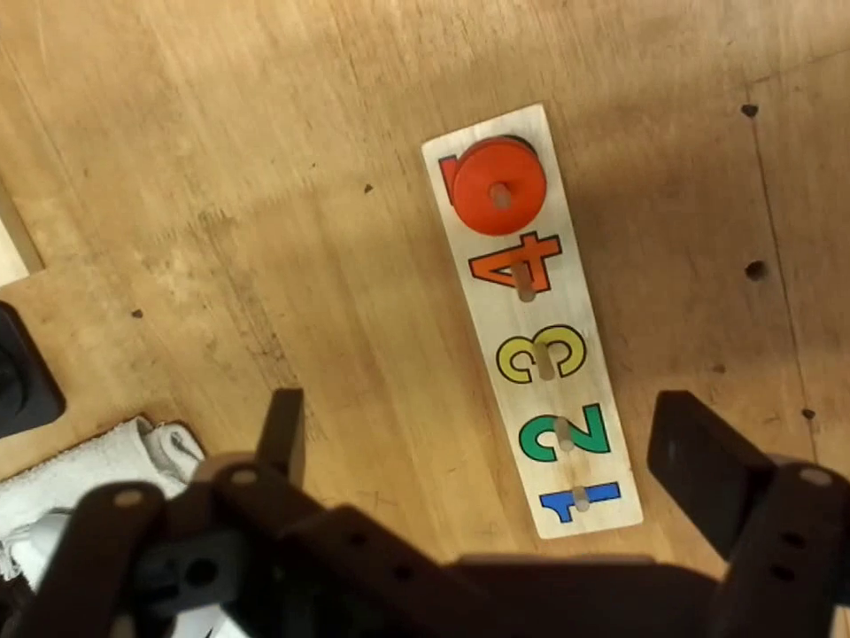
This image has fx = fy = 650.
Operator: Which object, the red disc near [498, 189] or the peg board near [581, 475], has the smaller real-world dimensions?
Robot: The red disc.
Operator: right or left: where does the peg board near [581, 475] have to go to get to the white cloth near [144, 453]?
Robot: Left.
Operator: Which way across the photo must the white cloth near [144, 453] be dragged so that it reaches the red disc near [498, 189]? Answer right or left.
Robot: Right.
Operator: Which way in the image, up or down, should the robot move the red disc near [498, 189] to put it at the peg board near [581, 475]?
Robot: Down.
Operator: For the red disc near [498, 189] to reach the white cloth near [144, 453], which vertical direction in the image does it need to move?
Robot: Down.
